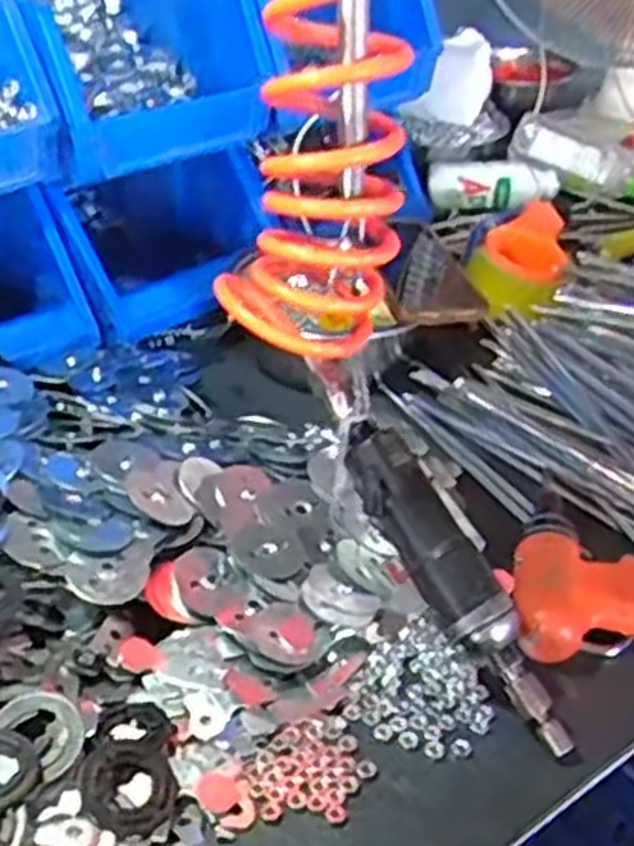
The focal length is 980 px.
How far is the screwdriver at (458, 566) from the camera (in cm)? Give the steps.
Opposite edges: (350, 423), (571, 756)
Actual span parallel to the image plane: about 22.1 cm
Apparent span = sqrt((571 - 350)^2 + (756 - 423)^2) = 400 px
Depth = focal length * actual span / apparent span = 980 * 22.1 / 400 = 54.1 cm
